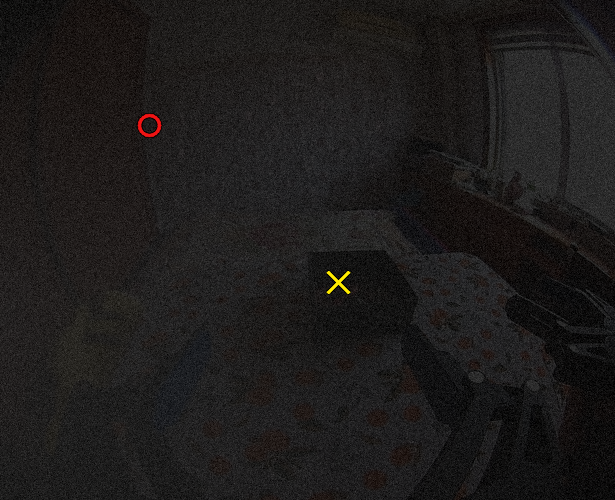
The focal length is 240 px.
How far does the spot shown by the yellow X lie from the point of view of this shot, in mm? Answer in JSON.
{"value_mm": 387}
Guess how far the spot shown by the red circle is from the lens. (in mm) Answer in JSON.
{"value_mm": 1547}
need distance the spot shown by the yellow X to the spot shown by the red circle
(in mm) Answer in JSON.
{"value_mm": 2306}
